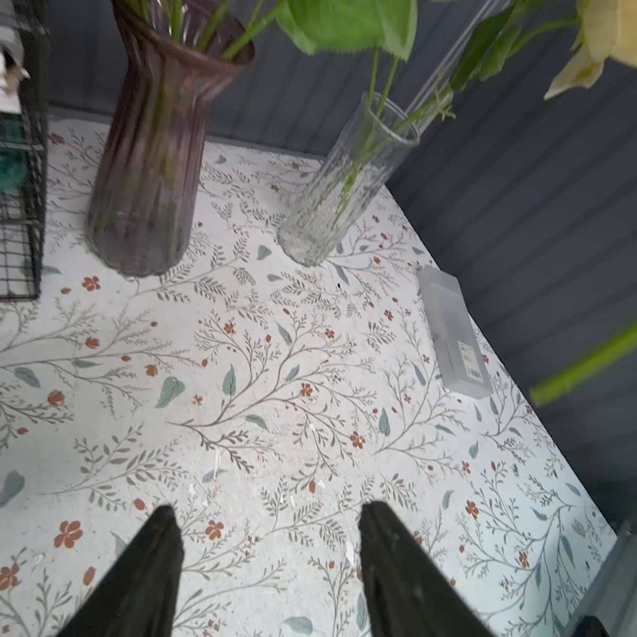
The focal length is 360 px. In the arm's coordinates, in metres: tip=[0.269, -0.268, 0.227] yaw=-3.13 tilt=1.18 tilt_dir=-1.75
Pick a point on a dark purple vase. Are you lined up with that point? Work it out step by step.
Dark purple vase: pixel (148, 173)
Going straight down, the gripper lands at: (138, 579)
Error right in the image ≈ -0.063 m (measured parallel to the ground, though from here the point appears right of the landing spot)
Error up in the image ≈ 0.243 m
Image right, in the arm's axes = (cos(yaw), sin(yaw)) = (cos(-3.13), sin(-3.13)) = (-1.000, -0.012)
Image up, in the arm's axes = (-sin(yaw), cos(yaw)) = (0.012, -1.000)
Move = error right × image right + error up × image up = -0.063 × (-1.000, -0.012) + 0.243 × (0.012, -1.000) = (0.066, -0.242) m
New position = tip + move = (0.269, -0.268) + (0.066, -0.242) = (0.335, -0.510) m
Distance to move = √(0.066² + (-0.242)²) = 0.251 m
Lined up (within 0.02 m)? 0.251 ≥ 0.02, so no
